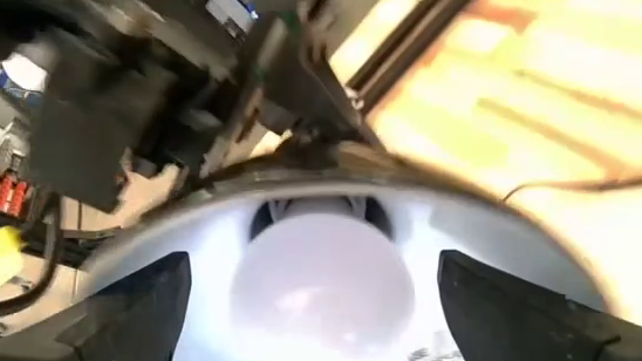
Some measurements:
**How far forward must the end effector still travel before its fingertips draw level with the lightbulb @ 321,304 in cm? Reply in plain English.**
It's 1.2 cm.

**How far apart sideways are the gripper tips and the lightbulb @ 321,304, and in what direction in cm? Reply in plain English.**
About 0.2 cm right.

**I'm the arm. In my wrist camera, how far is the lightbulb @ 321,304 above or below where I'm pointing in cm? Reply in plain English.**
Approximately 1.9 cm down.

